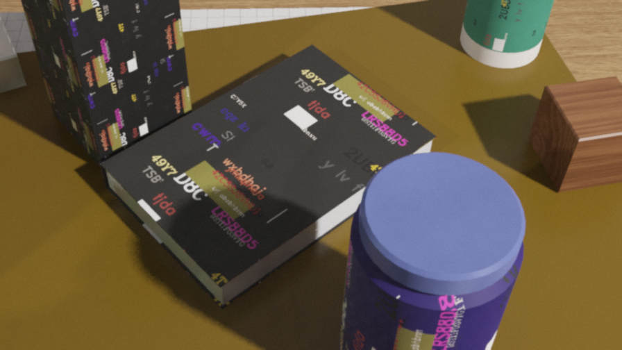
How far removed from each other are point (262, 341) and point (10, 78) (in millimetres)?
278

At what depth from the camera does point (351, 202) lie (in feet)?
1.727

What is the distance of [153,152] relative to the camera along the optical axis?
537 mm

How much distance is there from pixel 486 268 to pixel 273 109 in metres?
0.252

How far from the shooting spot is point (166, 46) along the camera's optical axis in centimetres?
52.4

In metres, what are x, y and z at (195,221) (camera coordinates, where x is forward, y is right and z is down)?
(0.500, -0.069, 0.028)

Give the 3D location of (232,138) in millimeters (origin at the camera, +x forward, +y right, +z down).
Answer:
(547, -52, -24)

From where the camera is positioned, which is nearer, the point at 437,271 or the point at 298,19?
the point at 437,271

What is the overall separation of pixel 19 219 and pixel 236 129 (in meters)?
0.149

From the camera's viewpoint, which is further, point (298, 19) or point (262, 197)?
point (298, 19)

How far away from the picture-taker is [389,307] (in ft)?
1.217

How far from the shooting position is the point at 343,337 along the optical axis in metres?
0.438

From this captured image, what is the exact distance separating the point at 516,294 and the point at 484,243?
156 mm

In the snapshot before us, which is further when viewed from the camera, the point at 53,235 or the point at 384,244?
the point at 53,235

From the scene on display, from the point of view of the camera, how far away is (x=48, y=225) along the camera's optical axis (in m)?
0.525

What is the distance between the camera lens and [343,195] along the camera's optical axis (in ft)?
1.696

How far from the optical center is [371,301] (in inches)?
14.91
